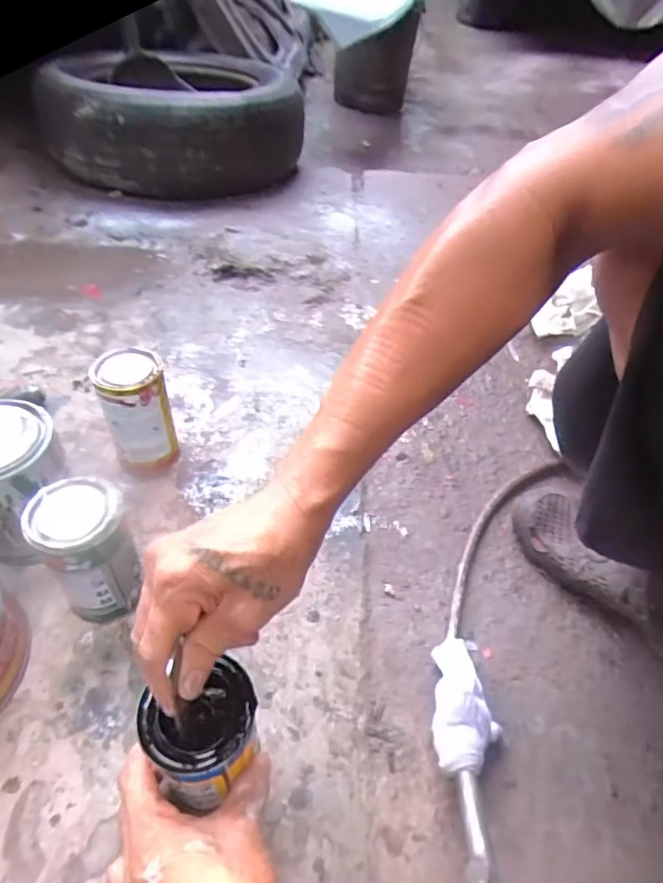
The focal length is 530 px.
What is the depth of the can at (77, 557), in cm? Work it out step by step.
Edges: (62, 479), (102, 623)
Physical size ≈ 13.4 cm
Size in the image = √((102 - 62)² + (623 - 479)²) = 149 px
Distance from the camera = focal length · physical size / size in the image = 530 · 13.4 / 149 = 47.7 cm
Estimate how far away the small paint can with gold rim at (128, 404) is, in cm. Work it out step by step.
Edges: (113, 349), (158, 473)
Physical size ≈ 14.9 cm
Size in the image = √((158 - 113)² + (473 - 349)²) = 132 px
Distance from the camera = focal length · physical size / size in the image = 530 · 14.9 / 132 = 59.8 cm
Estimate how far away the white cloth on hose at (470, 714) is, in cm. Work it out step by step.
Edges: (451, 637), (453, 775)
Physical size ≈ 12.3 cm
Size in the image = √((453 - 451)² + (775 - 637)²) = 138 px
Distance from the camera = focal length · physical size / size in the image = 530 · 12.3 / 138 = 47.2 cm
